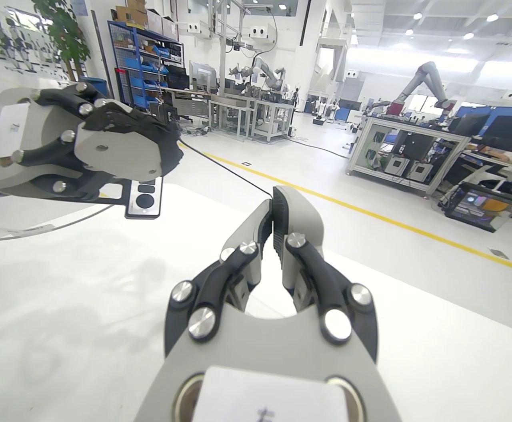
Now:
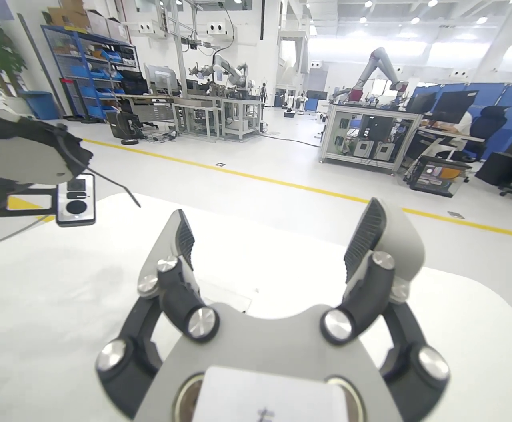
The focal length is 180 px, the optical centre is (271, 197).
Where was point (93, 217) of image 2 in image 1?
[157, 213]
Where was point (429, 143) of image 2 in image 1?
[473, 169]
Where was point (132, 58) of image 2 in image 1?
[179, 55]
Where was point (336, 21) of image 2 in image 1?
[380, 32]
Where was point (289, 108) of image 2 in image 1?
[319, 116]
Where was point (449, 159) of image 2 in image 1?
[496, 189]
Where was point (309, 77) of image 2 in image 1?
[343, 86]
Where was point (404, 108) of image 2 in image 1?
[446, 127]
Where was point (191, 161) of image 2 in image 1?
[219, 157]
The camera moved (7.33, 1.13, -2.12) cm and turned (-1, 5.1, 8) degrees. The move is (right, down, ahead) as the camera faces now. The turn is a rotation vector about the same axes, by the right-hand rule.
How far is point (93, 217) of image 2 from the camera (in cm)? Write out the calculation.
In image 1: (157, 213)
Lens distortion: small
Corrected for the turn = (157, 213) rotated by (1, -5.1, -8) degrees = (137, 229)
Disparity in x = 137 - 93 = 44 px
Pixels from centre = 137 - 271 = -134 px
Depth = (focal length * move right - pixels from centre * move ahead) / disparity = (180 * 7.33 - (-134) * (-2.12)) / 44 = (1319.4 - 284.08) / 44 = 1035.32 / 44 = 23.5 cm
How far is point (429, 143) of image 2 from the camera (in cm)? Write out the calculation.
In image 1: (473, 169)
Lens distortion: small
Corrected for the turn = (473, 169) rotated by (1, -5.1, -8) degrees = (435, 144)
Disparity in x = 435 - 429 = 6 px, too small to triangulate
Depth ~ 250.8 cm
